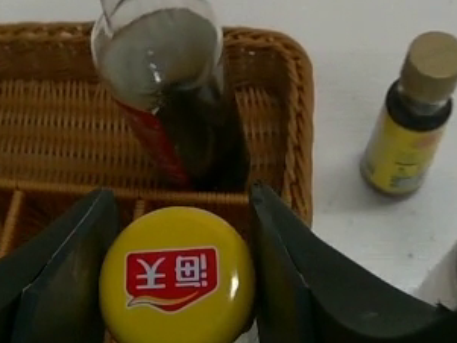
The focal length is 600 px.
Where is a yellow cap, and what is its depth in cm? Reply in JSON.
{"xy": [176, 284], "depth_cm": 11.0}
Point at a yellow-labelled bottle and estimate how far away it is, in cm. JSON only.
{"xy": [416, 111], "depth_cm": 32.3}
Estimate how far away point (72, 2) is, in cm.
53.5
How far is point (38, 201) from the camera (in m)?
0.401
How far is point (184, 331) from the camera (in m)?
0.105
